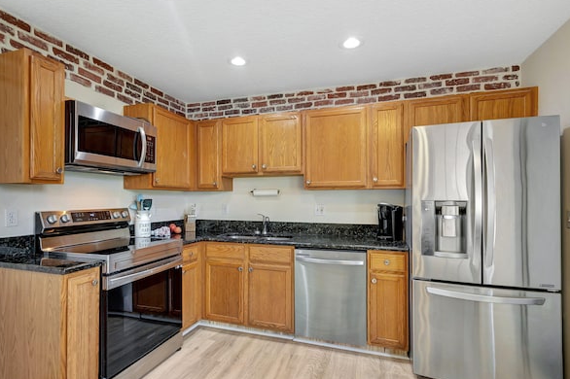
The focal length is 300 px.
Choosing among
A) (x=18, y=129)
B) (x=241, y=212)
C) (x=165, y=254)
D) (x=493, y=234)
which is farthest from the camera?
(x=241, y=212)

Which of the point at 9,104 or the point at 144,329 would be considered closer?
the point at 9,104

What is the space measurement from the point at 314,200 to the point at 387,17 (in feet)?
6.10

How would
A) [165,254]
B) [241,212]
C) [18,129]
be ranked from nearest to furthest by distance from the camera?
[18,129]
[165,254]
[241,212]

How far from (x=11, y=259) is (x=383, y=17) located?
8.99 ft

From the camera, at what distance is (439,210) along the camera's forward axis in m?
2.23

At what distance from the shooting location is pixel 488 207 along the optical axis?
2067 mm

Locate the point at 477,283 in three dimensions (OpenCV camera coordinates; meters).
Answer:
(1.32, 0.65, 2.11)

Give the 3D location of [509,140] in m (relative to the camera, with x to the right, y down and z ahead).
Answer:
(1.48, -0.32, 2.05)

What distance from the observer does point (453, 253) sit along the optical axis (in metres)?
2.18

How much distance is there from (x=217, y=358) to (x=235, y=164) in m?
1.85

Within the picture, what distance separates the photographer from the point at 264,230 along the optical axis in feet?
11.1

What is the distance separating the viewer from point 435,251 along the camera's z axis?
2225 millimetres

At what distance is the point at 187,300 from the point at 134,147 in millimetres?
1472

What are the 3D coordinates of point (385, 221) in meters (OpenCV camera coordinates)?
(0.95, 0.30, 2.88)

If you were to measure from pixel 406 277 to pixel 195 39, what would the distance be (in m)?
2.44

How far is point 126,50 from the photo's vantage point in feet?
7.61

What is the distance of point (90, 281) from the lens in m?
1.80

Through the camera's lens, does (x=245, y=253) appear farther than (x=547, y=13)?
Yes

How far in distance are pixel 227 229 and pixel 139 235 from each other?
1.06 metres

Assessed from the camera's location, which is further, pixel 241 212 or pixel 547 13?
pixel 241 212

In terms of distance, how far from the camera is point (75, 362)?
1.69 m

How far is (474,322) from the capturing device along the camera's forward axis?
2106mm
